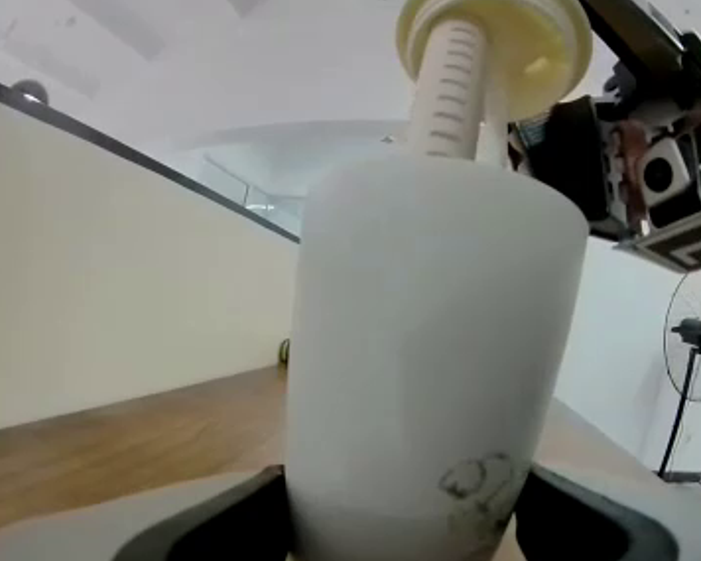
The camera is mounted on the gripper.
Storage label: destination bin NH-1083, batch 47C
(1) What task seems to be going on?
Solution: Handling a white container and its top
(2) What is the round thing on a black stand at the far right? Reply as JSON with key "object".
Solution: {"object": "fan"}
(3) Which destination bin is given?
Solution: The destination bin is NH-1083.
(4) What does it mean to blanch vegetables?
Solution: Boil briefly, then chill in ice water
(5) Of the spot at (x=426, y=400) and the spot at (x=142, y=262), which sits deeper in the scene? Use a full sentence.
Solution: Looking at the spot at (x=426, y=400) and the spot at (x=142, y=262), the one further back is the spot at (x=142, y=262).
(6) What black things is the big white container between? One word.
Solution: Fingers
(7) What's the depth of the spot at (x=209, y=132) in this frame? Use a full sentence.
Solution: Measured from the camera, the spot at (x=209, y=132) is 2.580 m away.
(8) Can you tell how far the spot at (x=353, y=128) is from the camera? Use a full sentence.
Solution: In this image, the depth of the spot at (x=353, y=128) is roughly 2.168 m.
